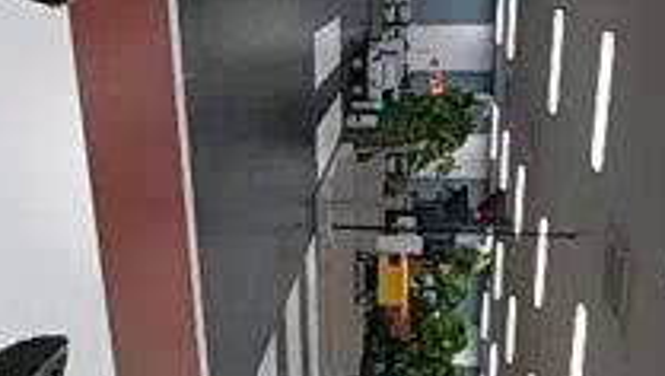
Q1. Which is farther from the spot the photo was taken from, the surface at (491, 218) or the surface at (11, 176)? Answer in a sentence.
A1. I think the surface at (491, 218).

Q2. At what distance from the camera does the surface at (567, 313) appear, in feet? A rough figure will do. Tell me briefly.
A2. 25 ft or so.

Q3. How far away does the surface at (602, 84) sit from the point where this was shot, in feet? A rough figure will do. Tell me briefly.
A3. Depth: 20 ft.

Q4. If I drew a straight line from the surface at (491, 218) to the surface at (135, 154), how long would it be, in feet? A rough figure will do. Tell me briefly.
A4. Roughly 16 ft.

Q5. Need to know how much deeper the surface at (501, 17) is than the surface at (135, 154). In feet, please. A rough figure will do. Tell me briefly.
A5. Roughly 31 ft.

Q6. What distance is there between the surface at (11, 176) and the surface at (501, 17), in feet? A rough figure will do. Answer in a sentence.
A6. I get 41 ft.

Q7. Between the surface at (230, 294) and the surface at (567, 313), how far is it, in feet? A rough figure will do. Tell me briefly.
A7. Close to 16 ft.

